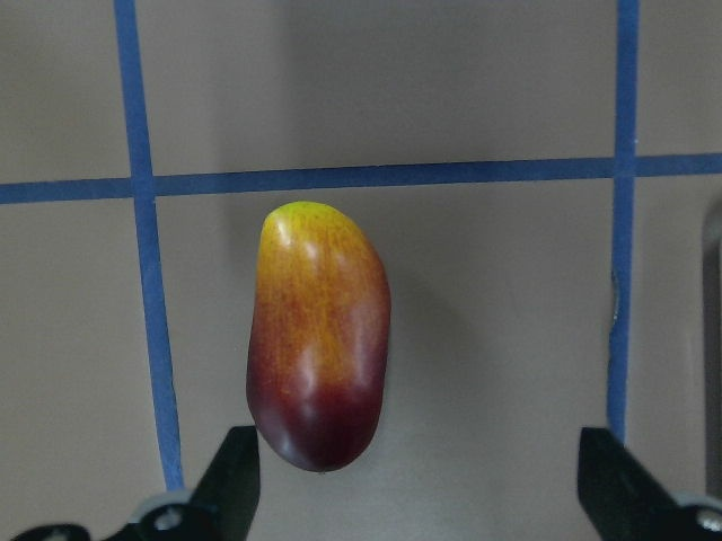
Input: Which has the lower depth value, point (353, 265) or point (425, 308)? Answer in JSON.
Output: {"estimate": "point (353, 265)"}
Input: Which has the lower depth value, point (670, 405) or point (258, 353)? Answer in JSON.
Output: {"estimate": "point (258, 353)"}
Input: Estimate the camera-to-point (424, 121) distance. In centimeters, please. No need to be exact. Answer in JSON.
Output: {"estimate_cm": 25}
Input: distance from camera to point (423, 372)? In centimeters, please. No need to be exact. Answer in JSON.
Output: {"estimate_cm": 27}
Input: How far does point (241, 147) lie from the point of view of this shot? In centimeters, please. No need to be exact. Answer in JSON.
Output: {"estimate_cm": 25}
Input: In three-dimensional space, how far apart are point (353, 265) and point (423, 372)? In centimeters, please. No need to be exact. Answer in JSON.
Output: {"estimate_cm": 8}
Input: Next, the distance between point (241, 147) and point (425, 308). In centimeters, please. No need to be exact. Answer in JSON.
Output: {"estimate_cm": 12}
